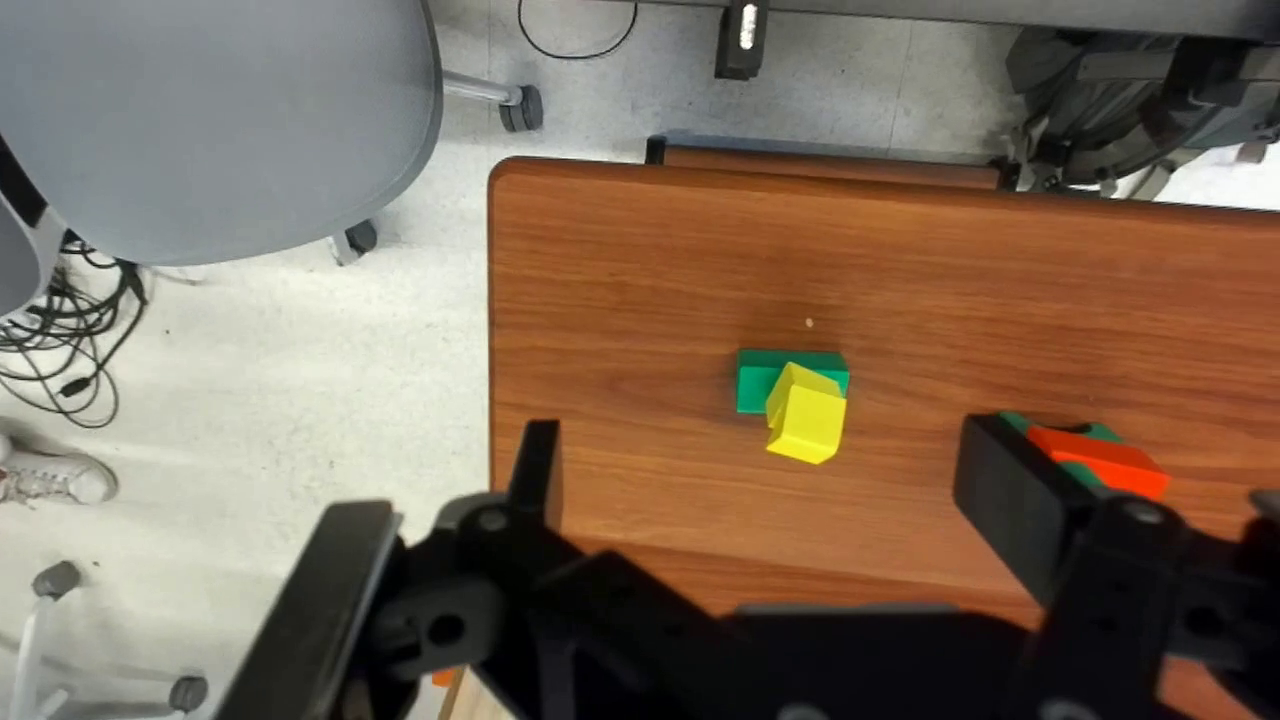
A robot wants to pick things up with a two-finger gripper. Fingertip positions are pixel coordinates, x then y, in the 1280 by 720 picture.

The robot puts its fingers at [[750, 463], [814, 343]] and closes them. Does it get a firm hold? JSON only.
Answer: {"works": true}

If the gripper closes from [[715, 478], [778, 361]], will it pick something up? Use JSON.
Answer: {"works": false, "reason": "slips"}

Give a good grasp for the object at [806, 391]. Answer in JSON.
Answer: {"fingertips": [[750, 433], [860, 401]]}

